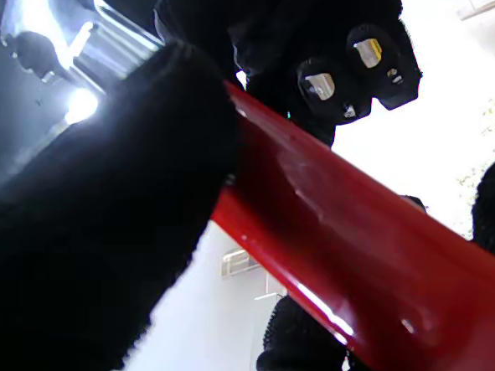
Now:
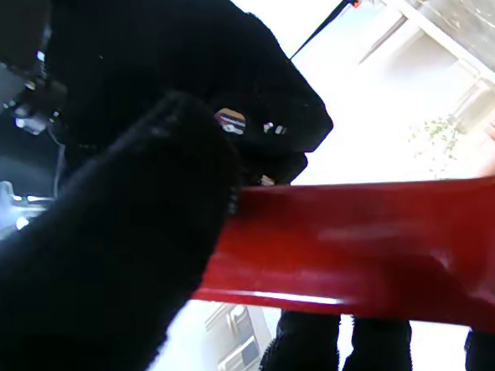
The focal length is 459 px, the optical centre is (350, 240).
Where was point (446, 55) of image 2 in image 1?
out of view
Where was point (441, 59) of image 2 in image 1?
out of view
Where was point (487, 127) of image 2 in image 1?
out of view
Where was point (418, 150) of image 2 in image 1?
[488, 128]
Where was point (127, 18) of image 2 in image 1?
out of view
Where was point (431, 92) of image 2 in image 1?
out of view
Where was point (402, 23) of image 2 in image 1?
out of view
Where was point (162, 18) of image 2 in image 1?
out of view
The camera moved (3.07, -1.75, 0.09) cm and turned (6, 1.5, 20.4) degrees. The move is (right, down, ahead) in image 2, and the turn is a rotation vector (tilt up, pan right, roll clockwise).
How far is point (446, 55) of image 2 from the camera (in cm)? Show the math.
Same point in image 1: out of view, so can't triangulate
Depth ≈ 84.7 cm
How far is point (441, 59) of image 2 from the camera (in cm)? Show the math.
Same point in image 1: out of view, so can't triangulate
Depth ≈ 86.1 cm
